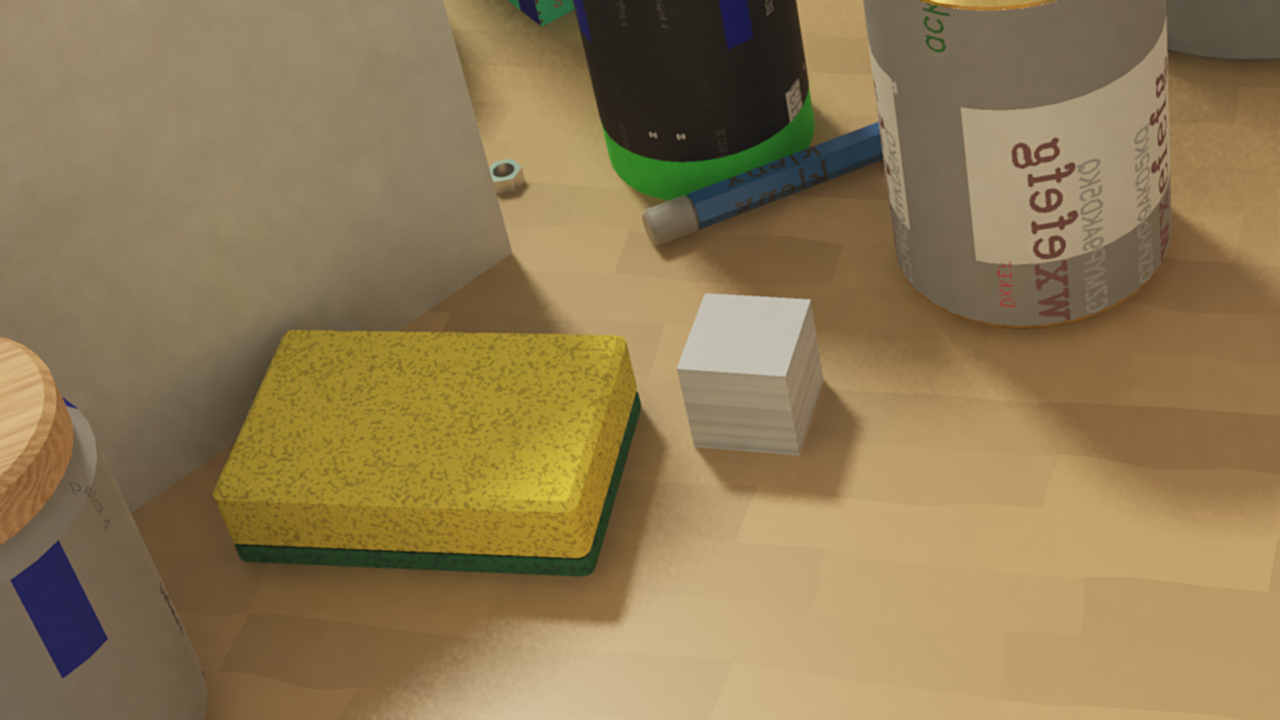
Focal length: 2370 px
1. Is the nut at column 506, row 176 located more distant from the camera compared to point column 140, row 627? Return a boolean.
True
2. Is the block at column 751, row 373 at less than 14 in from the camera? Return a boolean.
False
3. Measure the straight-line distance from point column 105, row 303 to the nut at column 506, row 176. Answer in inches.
6
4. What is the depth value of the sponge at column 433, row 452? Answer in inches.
23
